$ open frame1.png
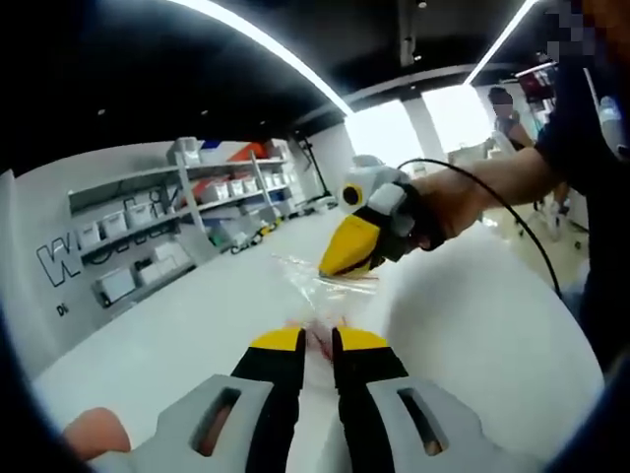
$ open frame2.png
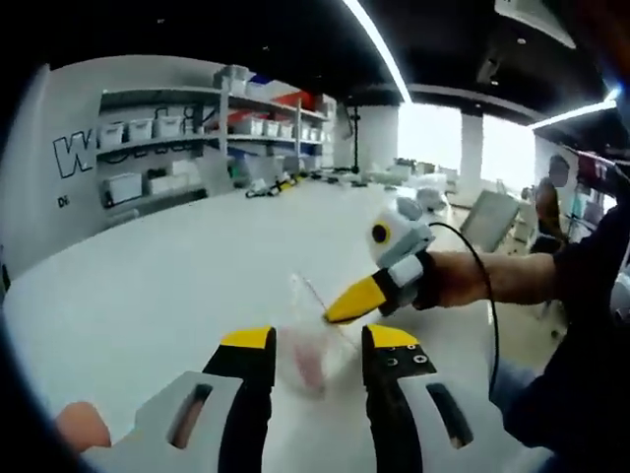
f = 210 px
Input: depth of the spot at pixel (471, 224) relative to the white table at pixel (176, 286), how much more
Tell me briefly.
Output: Roughly 0.5 meters farther from the camera.
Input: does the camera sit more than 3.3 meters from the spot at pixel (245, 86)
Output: No.
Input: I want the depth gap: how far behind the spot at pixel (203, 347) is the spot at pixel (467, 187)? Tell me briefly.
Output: That's about 3.9 meters.
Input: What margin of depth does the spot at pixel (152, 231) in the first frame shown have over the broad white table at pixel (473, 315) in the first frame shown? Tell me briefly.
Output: The spot at pixel (152, 231) in the first frame shown sits 1.7 meters further back.
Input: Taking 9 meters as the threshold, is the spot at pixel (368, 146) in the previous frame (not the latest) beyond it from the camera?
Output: No.
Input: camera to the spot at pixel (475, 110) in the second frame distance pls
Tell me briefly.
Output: Approximately 3.3 meters.
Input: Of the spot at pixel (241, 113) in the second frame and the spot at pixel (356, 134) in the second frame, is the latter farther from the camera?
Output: No.
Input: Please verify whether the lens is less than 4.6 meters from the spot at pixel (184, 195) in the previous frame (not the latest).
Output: Yes.
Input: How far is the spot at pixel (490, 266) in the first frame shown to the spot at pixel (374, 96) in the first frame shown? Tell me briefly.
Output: 5.5 meters or so.
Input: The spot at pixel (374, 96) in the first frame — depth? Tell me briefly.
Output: Around 4.3 meters.
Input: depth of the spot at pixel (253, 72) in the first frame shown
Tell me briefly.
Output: Around 2.3 meters.
